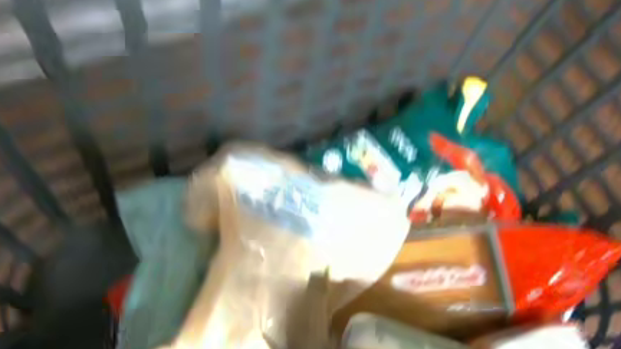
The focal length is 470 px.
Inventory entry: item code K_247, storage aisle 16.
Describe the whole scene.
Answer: A dark slatted basket holds a jumble of packaged goods, seen in a blurry close-up. Among them are a pale beige packet, a brown box with a red and white label, and some teal and red packages. A brownish, patterned surface shows through the gaps in the basket.
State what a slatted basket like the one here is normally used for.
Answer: It is normally used for holding and carrying items, such as shopping.
I'm trying to figure out if the surface at (102, 158) or the surface at (102, 58) is closer to the camera. Which?
Answer: the surface at (102, 58)
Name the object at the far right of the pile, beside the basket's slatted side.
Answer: It is a shiny red package.
For the walls at (304, 38) and the surface at (181, 7), whose distance to the camera is larger?
Answer: the walls at (304, 38)
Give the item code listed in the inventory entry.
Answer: The item code is K_247.
How do the brown box at (447, 276) and the surface at (555, 203) compare, which is closer to the camera?
Answer: the brown box at (447, 276)
